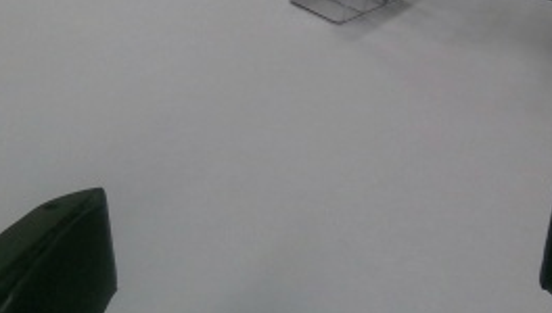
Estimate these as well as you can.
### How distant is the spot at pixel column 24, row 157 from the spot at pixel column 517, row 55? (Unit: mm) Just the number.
410

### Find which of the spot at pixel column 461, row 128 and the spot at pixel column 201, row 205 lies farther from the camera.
spot at pixel column 461, row 128

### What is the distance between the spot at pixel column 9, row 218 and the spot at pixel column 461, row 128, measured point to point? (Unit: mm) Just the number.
270

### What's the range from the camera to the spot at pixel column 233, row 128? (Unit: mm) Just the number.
265

